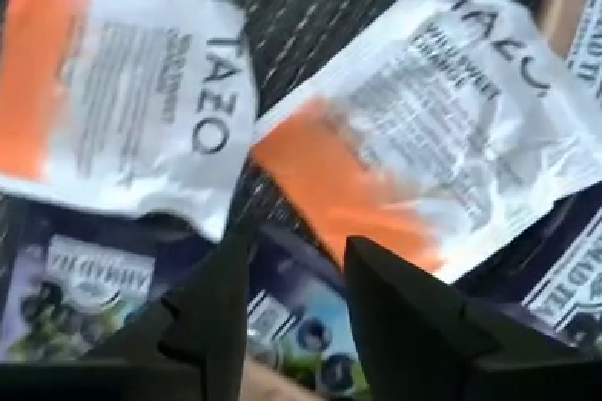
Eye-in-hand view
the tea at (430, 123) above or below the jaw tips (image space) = Above
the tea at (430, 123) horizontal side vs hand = Right
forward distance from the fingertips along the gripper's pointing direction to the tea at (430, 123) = 3 centimetres
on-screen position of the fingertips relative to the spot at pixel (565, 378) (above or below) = Above
